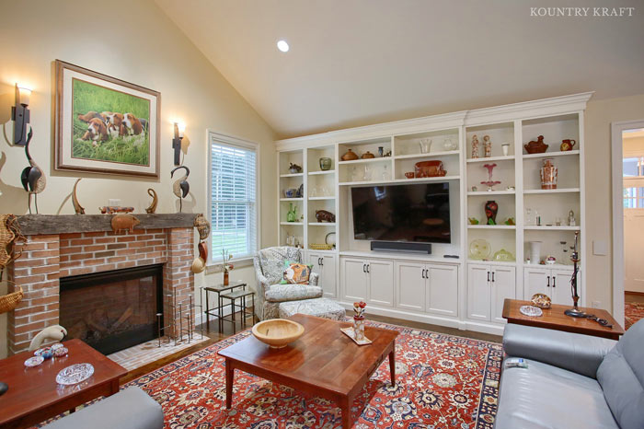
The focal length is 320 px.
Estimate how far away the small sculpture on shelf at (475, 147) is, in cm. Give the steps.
Endpoints: (475, 134), (475, 158)
Real size: about 29.3 cm
Size in the image = 158 - 134 = 24 px
Depth = focal length * real size / size in the image = 320 * 29.3 / 24 = 390.7 cm
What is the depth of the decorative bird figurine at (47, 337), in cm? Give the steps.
Endpoints: (29, 344), (67, 331)
Real size: about 28.0 cm
Size in the image = sqrt((67 - 29)^2 + (344 - 331)^2) = 40 px
Depth = focal length * real size / size in the image = 320 * 28.0 / 40 = 224.0 cm
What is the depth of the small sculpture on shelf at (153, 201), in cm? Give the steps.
Endpoints: (153, 188), (151, 213)
Real size: about 27.1 cm
Size in the image = sqrt((153 - 151)^2 + (213 - 188)^2) = 25 px
Depth = focal length * real size / size in the image = 320 * 27.1 / 25 = 346.9 cm
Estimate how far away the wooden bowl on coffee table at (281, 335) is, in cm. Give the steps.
Endpoints: (251, 332), (303, 332)
Real size: about 39.2 cm
Size in the image = 303 - 251 = 52 px
Depth = focal length * real size / size in the image = 320 * 39.2 / 52 = 241.2 cm
